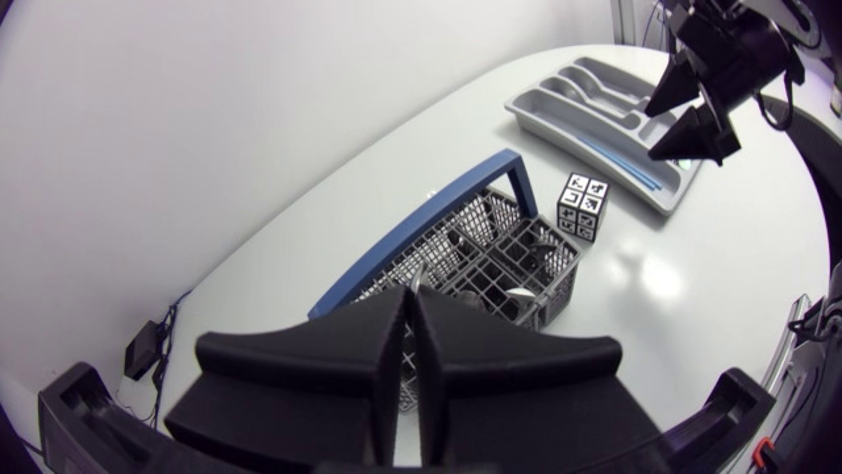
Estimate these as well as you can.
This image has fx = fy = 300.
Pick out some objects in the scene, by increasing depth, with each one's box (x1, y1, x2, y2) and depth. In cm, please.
black and white cube: [557, 174, 609, 242], 33.0 cm
gray cutlery tray: [505, 57, 700, 215], 47.9 cm

